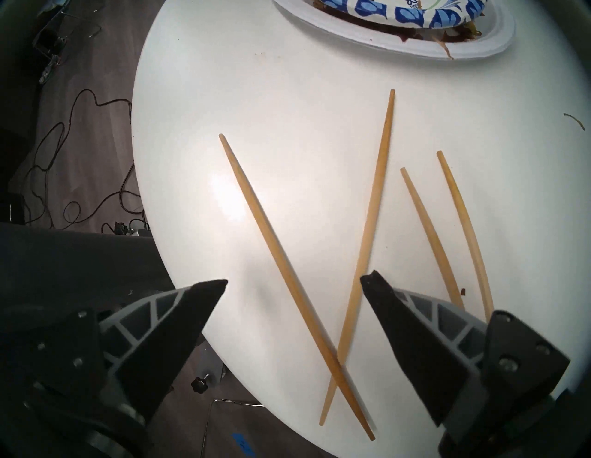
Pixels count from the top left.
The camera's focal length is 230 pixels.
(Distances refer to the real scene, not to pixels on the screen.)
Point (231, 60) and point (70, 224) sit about 58.9 in from each other.
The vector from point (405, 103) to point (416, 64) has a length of 1.6 in.
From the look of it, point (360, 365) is 5.4 in from the camera.
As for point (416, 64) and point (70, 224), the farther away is point (70, 224).
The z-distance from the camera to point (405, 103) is 6.0 in.
